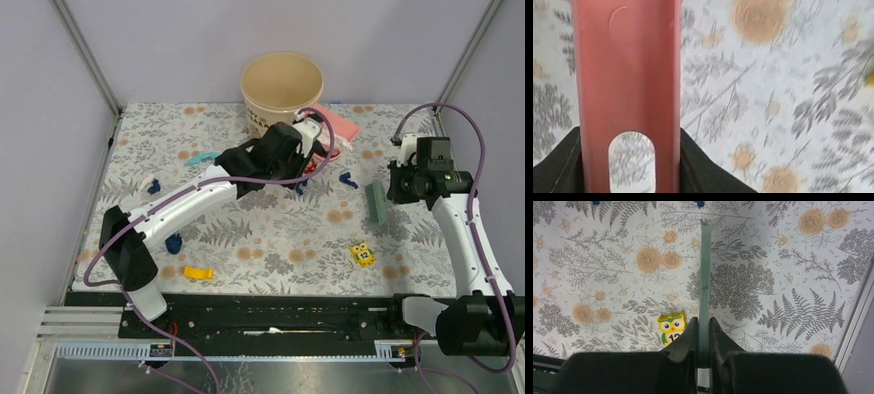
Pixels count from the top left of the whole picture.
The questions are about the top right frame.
depth of the pink dustpan near (626, 32)
Measure in inches. Digits only.
4.1

From the camera's point of view, which is nearer: the spot at pixel (801, 103) or the spot at pixel (617, 74)?
spot at pixel (617, 74)

How far away from the viewer does the spot at pixel (713, 48) sit? Measure in inches. Digits only.
14.4

Let me know the depth of the spot at pixel (734, 66). Measure in inches. Digits only.
14.5

